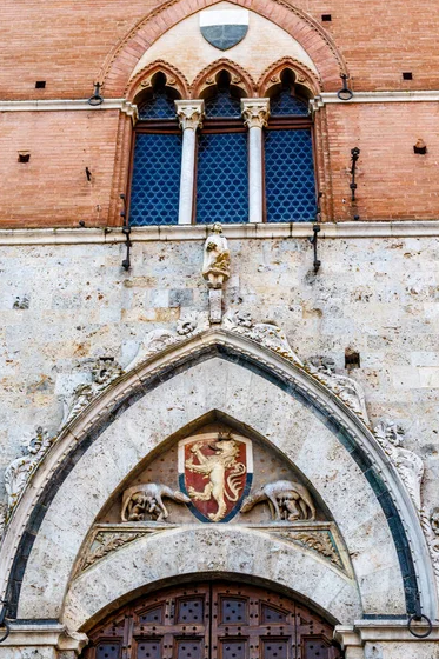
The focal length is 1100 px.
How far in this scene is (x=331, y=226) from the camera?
35.2 ft

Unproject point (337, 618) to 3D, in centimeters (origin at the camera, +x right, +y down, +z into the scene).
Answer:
(94, 230, 876)

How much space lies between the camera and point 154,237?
423 inches

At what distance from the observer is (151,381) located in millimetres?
9864

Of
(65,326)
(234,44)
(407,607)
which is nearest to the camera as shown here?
(407,607)

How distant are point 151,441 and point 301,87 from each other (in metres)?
5.06

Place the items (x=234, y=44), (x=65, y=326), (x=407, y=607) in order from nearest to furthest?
(x=407, y=607)
(x=65, y=326)
(x=234, y=44)

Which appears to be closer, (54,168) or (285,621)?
(285,621)

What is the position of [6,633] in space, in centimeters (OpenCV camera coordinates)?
(-167, 239, 865)

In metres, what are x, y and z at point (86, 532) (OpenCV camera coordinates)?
(-1.12, 1.70, 9.23)

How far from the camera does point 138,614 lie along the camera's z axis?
360 inches

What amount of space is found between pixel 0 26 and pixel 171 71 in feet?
7.25

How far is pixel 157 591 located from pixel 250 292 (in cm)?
294

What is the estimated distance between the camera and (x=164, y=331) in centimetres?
1009

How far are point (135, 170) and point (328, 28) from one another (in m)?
2.89

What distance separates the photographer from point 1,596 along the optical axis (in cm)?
882

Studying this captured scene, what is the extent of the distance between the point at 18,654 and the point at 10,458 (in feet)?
5.72

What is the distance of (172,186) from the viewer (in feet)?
39.5

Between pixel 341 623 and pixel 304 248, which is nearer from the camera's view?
pixel 341 623

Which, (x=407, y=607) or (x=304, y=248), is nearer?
(x=407, y=607)

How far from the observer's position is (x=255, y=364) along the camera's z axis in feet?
32.5

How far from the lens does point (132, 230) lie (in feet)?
35.3

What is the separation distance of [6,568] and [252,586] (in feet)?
6.68
